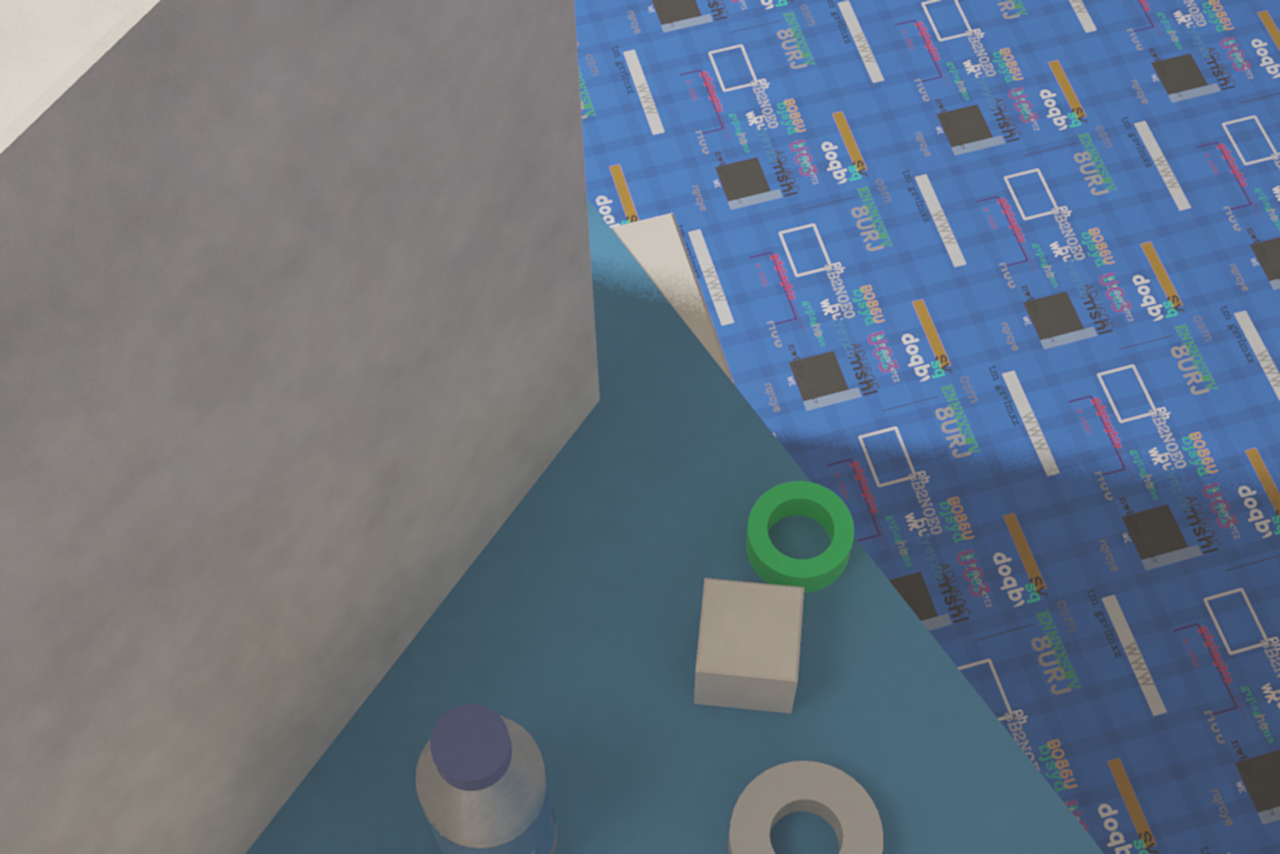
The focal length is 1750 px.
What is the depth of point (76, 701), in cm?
57.0
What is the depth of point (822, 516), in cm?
84.1
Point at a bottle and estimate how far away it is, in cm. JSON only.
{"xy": [485, 786], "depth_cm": 66.0}
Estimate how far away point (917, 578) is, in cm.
168.2
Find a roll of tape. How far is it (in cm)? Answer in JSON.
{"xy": [807, 506], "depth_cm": 84.1}
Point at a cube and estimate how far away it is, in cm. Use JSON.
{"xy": [749, 645], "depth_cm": 77.2}
